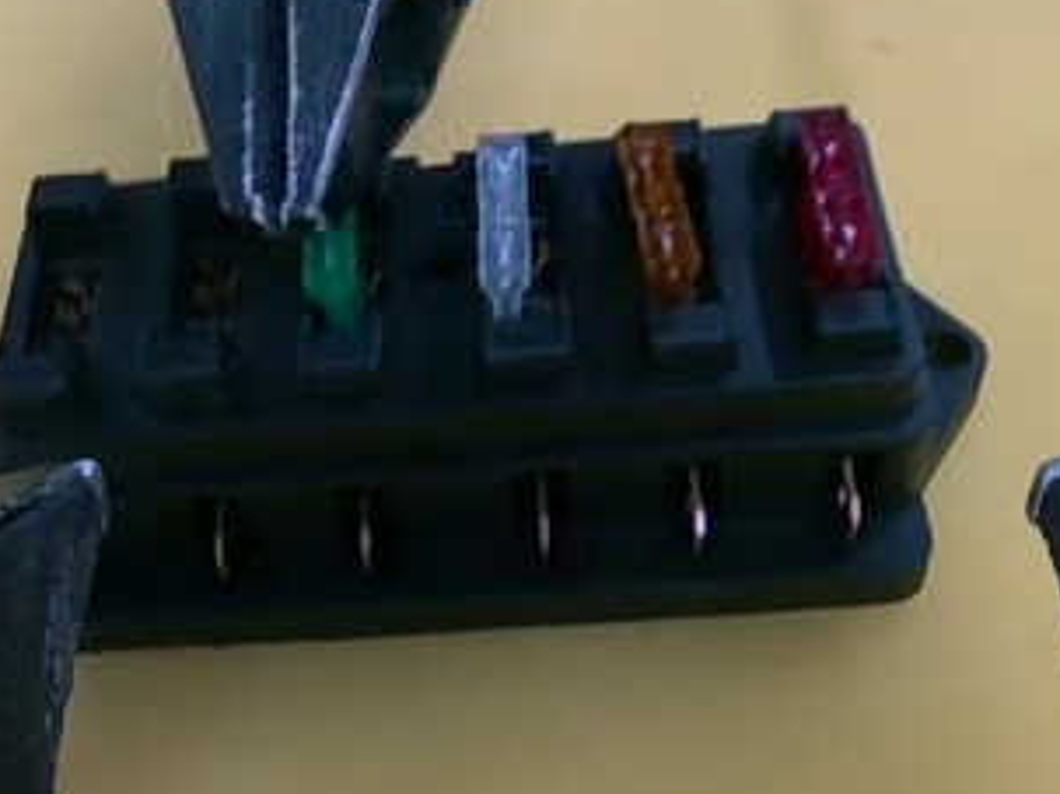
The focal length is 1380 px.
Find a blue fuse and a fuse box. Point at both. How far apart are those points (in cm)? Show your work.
Blue fuse: at (502, 155), depth ≈ 13.1 cm
Fuse box: at (627, 379), depth ≈ 12.6 cm
Offset in the image plane ≈ 2.4 cm
Depth offset = 13.1 - 12.6 = 0.5 cm
Distance = √(offset in the image plane² + depth offset²) = √(2.4² + 0.5²) = 2.5 cm
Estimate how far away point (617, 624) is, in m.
0.142
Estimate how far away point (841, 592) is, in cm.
13.7
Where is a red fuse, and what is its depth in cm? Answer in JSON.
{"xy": [641, 145], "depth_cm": 13.6}
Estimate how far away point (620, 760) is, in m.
0.134
